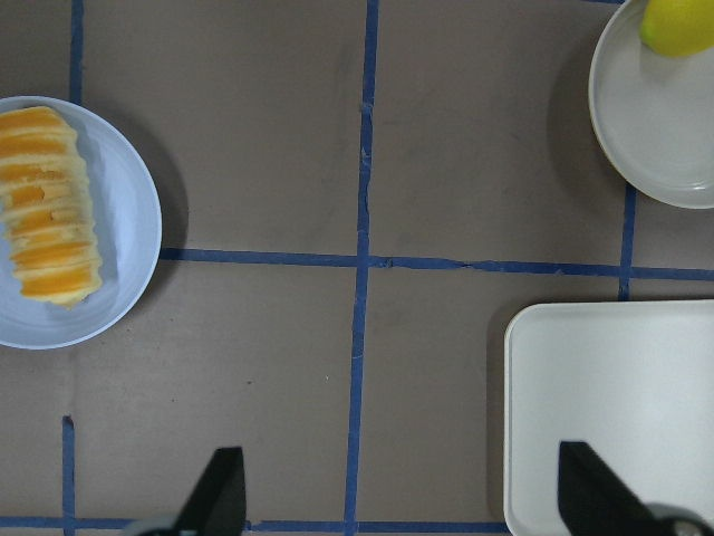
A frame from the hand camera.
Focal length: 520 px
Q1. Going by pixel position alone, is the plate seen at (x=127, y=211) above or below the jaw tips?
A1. above

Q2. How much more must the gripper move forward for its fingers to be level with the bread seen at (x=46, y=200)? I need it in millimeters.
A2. 238 millimeters

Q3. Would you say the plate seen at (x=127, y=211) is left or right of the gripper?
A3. left

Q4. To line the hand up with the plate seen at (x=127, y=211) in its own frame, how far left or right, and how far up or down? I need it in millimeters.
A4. 209 millimeters to the left; 78 millimeters up

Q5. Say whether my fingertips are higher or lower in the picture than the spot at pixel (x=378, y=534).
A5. higher

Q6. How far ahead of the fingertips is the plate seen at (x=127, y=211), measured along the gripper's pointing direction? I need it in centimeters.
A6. 28.2 centimeters

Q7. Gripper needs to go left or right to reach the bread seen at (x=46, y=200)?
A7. left

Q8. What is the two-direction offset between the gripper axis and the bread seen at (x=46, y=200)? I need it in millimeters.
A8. 251 millimeters to the left; 86 millimeters up

